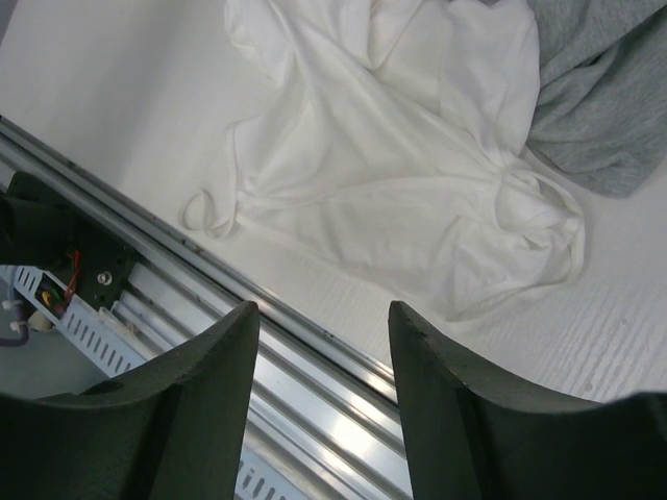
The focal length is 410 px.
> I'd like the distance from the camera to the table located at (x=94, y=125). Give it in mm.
424 mm or so.
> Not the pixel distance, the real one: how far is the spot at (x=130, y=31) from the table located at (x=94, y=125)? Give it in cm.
The distance is about 10.3 cm.
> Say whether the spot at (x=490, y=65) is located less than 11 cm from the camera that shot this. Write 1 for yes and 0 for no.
0
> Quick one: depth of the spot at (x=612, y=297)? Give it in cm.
It's about 24.7 cm away.
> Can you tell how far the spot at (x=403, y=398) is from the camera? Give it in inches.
4.7 in.
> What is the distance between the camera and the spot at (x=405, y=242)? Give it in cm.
Close to 29.4 cm.
